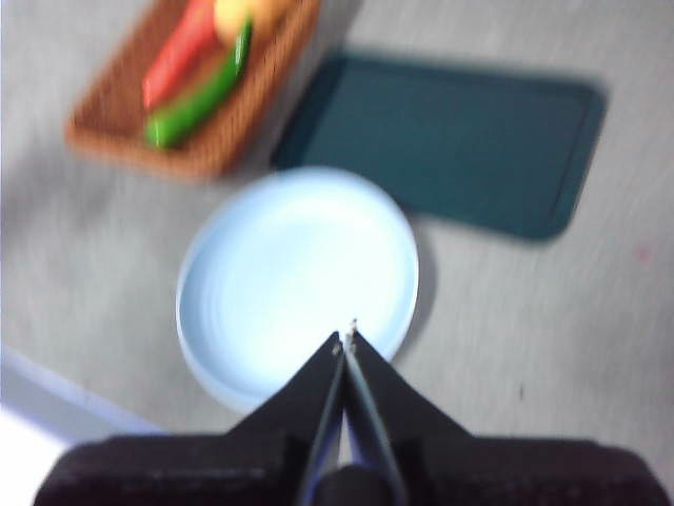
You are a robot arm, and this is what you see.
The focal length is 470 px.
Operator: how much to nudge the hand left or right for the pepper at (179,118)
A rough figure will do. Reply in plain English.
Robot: 16 centimetres to the left, more or less.
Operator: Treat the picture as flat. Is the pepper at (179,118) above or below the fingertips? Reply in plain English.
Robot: The pepper at (179,118) appears above the fingertips in the picture.
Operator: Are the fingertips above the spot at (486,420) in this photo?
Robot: Yes.
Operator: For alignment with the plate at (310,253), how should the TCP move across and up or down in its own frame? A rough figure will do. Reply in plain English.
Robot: Shift 3 centimetres to the left and 8 centimetres down.
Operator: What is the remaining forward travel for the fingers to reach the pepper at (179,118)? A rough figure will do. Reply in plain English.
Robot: 37 centimetres more.
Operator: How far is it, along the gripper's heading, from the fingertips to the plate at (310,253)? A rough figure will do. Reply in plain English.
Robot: 26 centimetres in the pointing direction.
